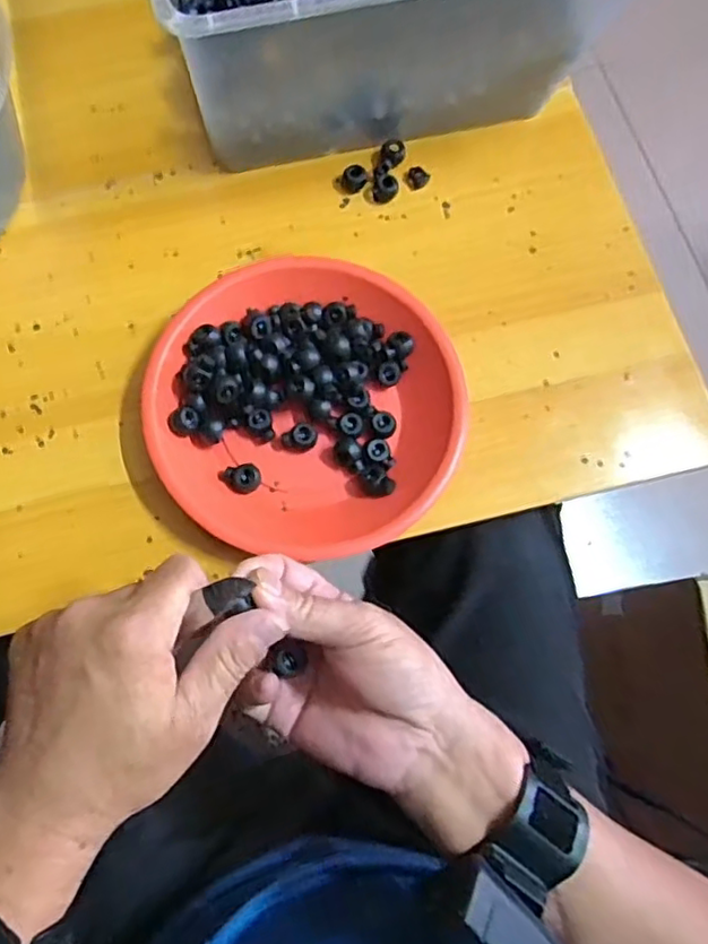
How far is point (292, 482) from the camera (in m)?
0.424
